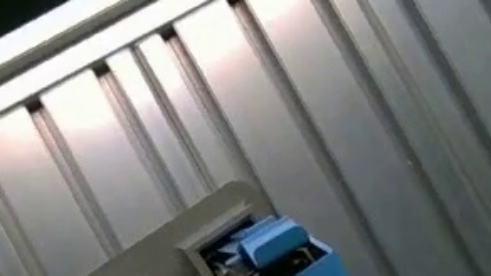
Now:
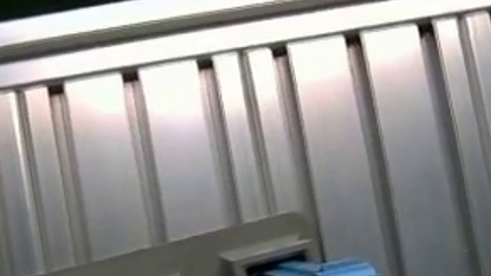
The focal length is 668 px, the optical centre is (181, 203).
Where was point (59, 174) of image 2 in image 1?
out of view
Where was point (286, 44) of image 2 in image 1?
[172, 24]
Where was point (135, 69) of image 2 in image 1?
[36, 97]
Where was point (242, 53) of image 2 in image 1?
[134, 46]
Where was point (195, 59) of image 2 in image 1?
[91, 68]
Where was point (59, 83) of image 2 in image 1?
out of view
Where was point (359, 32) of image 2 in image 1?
out of view
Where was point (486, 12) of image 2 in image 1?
out of view
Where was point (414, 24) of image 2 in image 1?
out of view
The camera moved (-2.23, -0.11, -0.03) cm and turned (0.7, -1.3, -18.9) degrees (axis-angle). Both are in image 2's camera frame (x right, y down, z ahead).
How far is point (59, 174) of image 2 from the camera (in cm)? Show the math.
Match in image 1: out of view, so can't triangulate
Depth ≈ 34.4 cm
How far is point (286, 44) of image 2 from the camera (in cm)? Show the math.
Match in image 1: (172, 24)
Lens distortion: small
Without the rotation = (172, 24) rotated by (-0.7, 1.3, 18.9) degrees = (244, 42)
Disparity in x = 244 - 286 = -42 px
Pixels from centre = 244 - 181 = 63 px
Depth = (focal length × move right - pixels from centre × move ahead) / disparity = (668 × (-2.23) - 63 × (-0.03)) / (-42) = (-1489.64 - (-1.89)) / (-42) = -1487.75 / (-42) = 35.4 cm
